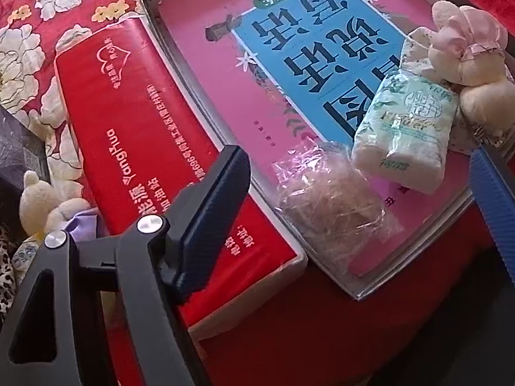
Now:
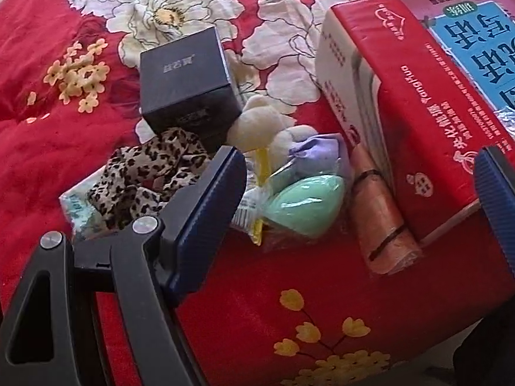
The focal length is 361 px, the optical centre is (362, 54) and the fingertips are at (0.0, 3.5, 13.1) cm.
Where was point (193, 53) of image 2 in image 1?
out of view
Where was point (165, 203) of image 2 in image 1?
out of view
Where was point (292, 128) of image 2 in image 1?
[63, 204]
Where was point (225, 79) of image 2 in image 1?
out of view
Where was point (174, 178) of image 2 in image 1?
out of view
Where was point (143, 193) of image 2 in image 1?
out of view
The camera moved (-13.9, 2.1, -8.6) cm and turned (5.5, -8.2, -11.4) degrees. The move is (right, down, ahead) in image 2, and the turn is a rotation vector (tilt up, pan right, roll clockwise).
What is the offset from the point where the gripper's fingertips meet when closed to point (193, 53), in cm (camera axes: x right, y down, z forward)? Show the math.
In image 1: out of view, so can't triangulate
Depth by eye ~ 26.5 cm
Right of the camera ~ -13.5 cm
Down from the camera ~ -0.2 cm
From the fingertips = (right, down, depth) - fingertips = (-13.5, -0.2, 26.5) - (0.0, 3.5, 13.1) = (-13.5, -3.7, 13.4) cm
Is that point where the fingertips would close? no
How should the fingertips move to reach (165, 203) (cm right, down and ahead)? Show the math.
In image 1: out of view, so can't triangulate
Depth by eye ~ 19.1 cm
Right of the camera ~ -12.6 cm
Down from the camera ~ 9.5 cm
From the fingertips = (right, down, depth) - fingertips = (-12.6, 9.5, 19.1) - (0.0, 3.5, 13.1) = (-12.6, 6.0, 6.0) cm
Is that point where the fingertips would close? no
